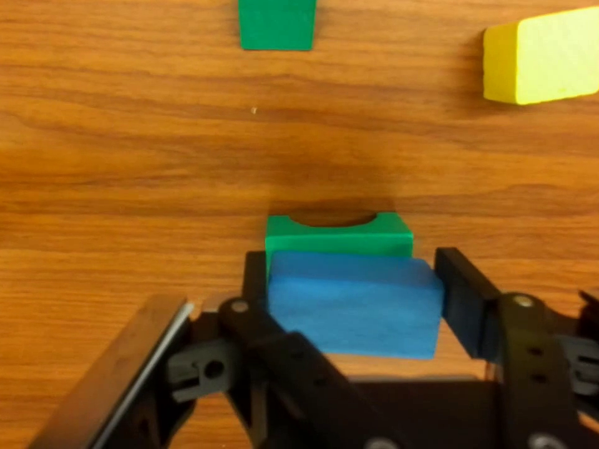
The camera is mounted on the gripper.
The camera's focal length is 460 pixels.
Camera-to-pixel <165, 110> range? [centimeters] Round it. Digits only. 20
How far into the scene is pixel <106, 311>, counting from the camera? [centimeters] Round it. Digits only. 23
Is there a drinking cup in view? No
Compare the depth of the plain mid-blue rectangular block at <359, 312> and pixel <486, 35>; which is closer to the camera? plain mid-blue rectangular block at <359, 312>
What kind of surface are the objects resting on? A wood-grain surface
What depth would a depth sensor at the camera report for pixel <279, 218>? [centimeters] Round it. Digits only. 21
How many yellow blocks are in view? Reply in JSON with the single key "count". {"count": 1}
